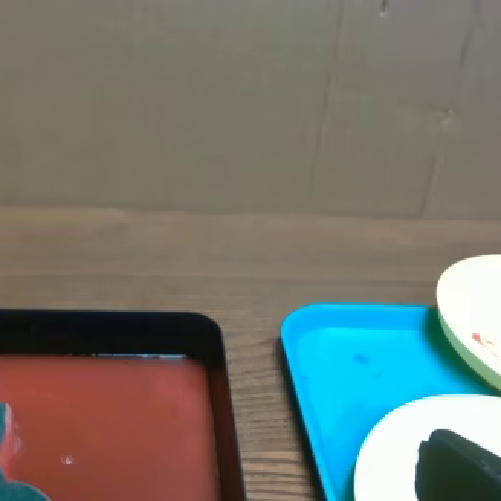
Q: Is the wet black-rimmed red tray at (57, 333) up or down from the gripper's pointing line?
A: down
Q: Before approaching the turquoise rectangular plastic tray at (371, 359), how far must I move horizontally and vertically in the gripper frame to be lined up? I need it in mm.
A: right 145; down 148
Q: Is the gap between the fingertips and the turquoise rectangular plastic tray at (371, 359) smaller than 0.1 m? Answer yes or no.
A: No.
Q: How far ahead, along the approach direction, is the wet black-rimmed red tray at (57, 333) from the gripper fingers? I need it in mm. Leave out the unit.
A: 231
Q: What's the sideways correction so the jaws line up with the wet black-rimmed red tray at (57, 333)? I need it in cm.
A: left 8.7
